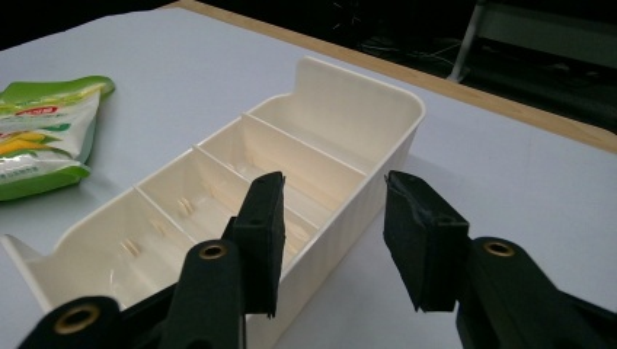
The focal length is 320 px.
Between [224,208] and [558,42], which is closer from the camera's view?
[224,208]

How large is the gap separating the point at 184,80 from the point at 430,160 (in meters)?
0.327

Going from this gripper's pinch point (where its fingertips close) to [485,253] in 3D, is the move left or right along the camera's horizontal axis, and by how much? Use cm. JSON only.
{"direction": "right", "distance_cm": 2.8}

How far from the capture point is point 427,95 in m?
0.404

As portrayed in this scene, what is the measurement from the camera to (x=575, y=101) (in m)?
1.618

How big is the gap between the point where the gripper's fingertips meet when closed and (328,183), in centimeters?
13.8

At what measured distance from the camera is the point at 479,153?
0.330 metres

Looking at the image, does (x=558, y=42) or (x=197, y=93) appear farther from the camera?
(x=558, y=42)

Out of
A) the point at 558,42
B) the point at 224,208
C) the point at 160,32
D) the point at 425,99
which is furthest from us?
the point at 558,42

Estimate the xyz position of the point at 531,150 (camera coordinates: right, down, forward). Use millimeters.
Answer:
(238, -25, 334)

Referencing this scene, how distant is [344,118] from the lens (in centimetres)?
28.5

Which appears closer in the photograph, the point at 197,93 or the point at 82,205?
the point at 82,205

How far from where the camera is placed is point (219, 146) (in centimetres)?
26.6

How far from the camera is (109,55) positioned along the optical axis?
0.472 m

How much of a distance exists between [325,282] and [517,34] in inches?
68.36

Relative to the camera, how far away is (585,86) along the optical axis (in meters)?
1.708

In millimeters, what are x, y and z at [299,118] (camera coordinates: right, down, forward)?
(-9, -56, 315)

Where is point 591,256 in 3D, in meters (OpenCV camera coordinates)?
(0.226, 0.066, 0.250)

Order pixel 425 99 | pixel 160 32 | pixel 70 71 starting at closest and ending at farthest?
1. pixel 425 99
2. pixel 70 71
3. pixel 160 32

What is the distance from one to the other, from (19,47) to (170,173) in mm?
470

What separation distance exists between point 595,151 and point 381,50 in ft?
6.003

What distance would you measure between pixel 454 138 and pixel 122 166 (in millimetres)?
348

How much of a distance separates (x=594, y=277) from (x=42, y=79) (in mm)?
641

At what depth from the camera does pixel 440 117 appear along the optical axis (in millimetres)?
372

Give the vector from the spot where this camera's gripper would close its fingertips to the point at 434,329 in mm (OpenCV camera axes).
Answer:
(76, 97, 98)

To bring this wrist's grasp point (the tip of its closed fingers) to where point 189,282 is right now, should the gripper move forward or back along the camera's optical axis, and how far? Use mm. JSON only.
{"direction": "back", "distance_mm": 53}

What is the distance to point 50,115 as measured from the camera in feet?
1.116
